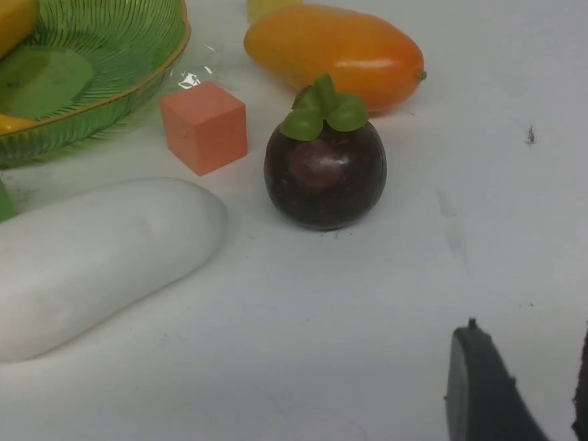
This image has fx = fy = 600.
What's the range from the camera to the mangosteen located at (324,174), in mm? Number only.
286
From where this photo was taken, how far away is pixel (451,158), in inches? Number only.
14.5
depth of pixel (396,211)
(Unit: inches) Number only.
13.0
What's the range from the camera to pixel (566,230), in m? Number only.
0.318
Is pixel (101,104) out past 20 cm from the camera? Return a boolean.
True
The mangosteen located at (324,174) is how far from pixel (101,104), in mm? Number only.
137
